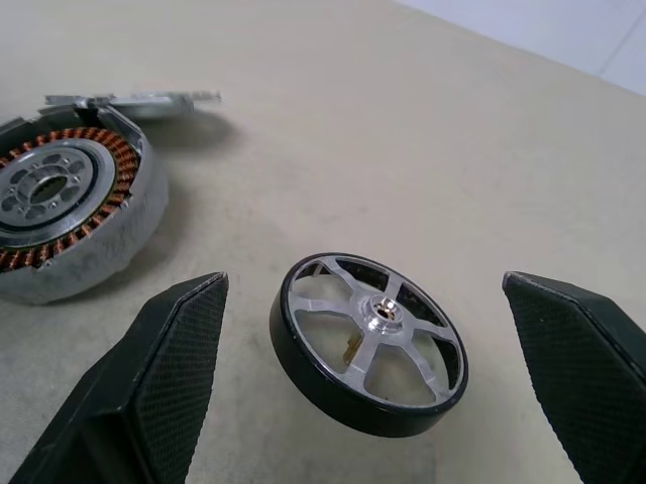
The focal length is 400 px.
Which one is deeper in the image, the point at [184, 402] or the spoked rotor near [368, 343]?
the spoked rotor near [368, 343]

how far away is the point at [310, 337] from the camera in this shot
Round it.
roughly 14cm

Which is the closer of the two, the point at [558, 401] or the lid near [140, 102]?
the point at [558, 401]

